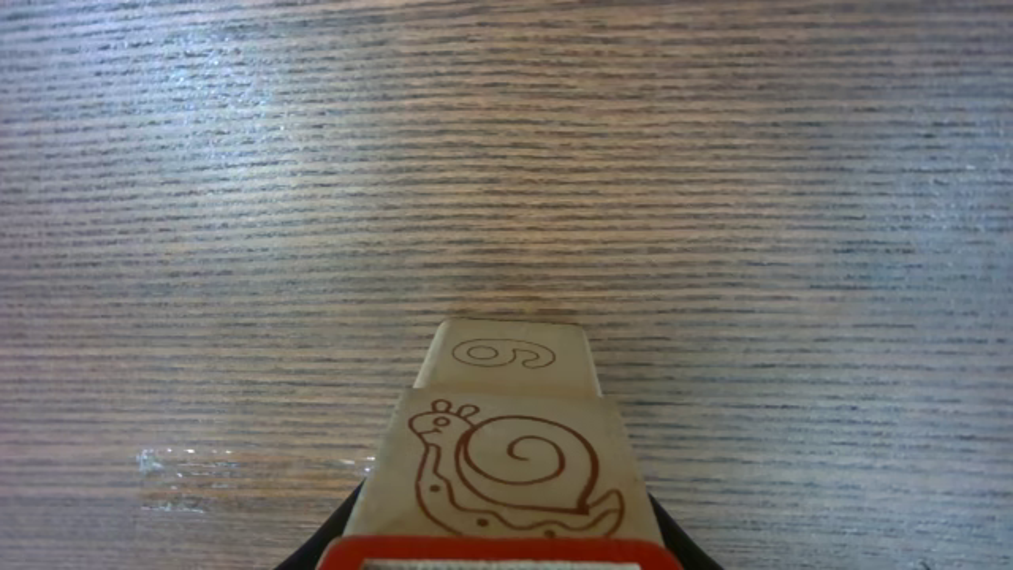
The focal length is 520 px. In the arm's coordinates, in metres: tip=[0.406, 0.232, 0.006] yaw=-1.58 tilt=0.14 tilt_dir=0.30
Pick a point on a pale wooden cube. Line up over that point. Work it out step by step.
Pale wooden cube: pixel (497, 357)
Spot straight below the gripper: (505, 415)
Error right in the image ≈ 0.000 m
Error up in the image ≈ 0.023 m
Image right, in the arm's axes = (cos(yaw), sin(yaw)) = (cos(-1.58), sin(-1.58)) = (-0.009, -1.000)
Image up, in the arm's axes = (-sin(yaw), cos(yaw)) = (1.000, -0.009)
Move = error right × image right + error up × image up = 0.000 × (-0.009, -1.000) + 0.023 × (1.000, -0.009) = (0.023, 0.000) m
Goal = tip + move = (0.406, 0.232) + (0.023, 0.000) = (0.429, 0.232) m
Length of the move = √(0.023² + 0.000²) = 0.023 m
Already lined up (within 0.02 m)? 0.023 ≥ 0.02, so no
